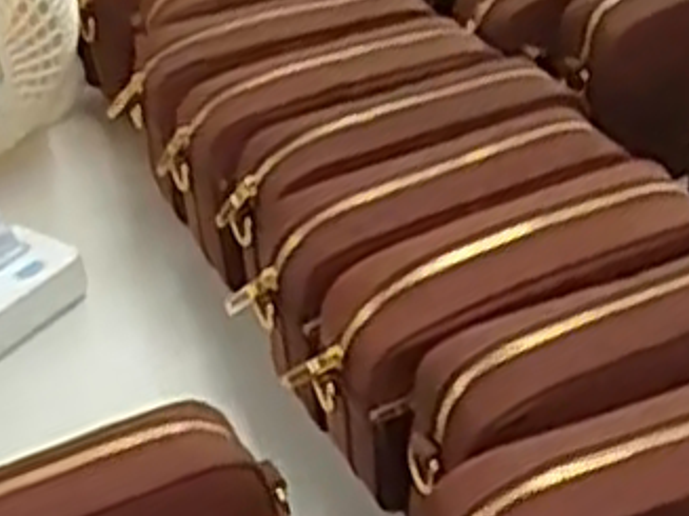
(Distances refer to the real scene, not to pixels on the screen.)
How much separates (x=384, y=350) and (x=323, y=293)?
65 mm

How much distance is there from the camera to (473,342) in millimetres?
564

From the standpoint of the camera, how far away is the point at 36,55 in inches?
33.13

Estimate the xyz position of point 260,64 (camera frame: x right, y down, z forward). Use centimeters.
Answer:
(-4.8, -11.0, 76.2)

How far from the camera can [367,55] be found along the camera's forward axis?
2.500ft

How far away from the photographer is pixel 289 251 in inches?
25.44

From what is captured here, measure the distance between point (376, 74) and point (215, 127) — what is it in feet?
0.303

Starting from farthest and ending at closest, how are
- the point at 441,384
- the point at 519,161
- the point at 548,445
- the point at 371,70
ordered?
the point at 371,70
the point at 519,161
the point at 441,384
the point at 548,445

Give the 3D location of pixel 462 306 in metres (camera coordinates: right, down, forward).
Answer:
(0.050, 0.021, 0.581)

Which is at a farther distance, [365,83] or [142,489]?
[365,83]

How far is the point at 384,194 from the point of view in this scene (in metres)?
0.654

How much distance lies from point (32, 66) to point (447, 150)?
0.303 m

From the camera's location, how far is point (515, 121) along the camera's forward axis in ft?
2.279

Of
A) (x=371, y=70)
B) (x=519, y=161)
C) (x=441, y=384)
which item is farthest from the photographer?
(x=371, y=70)

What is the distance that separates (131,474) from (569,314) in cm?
19.6

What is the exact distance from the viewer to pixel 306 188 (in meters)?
0.664

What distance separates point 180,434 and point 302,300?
0.138 meters

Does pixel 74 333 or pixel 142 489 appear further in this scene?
pixel 74 333

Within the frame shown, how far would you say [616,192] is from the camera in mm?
630

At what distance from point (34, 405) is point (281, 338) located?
0.187m

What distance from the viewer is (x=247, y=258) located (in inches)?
27.98

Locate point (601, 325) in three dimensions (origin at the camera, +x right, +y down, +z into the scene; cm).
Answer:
(10.7, 2.8, 56.8)

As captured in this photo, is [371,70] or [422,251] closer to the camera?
[422,251]
